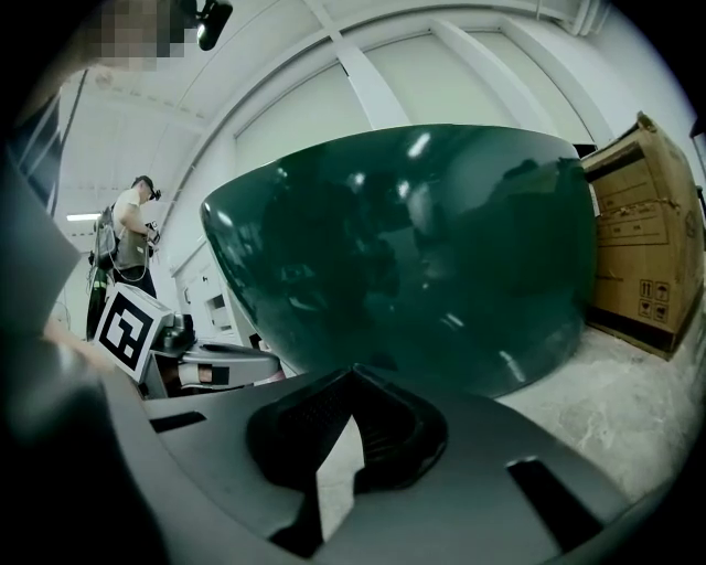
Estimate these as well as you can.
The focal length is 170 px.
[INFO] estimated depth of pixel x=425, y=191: 200 mm
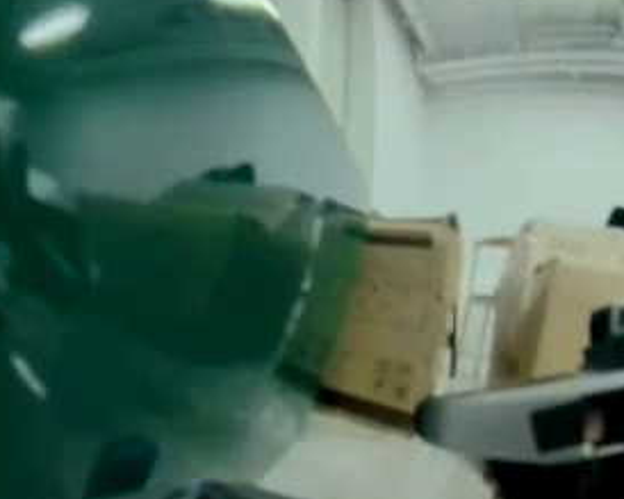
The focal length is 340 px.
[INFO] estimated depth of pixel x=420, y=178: 3300 mm
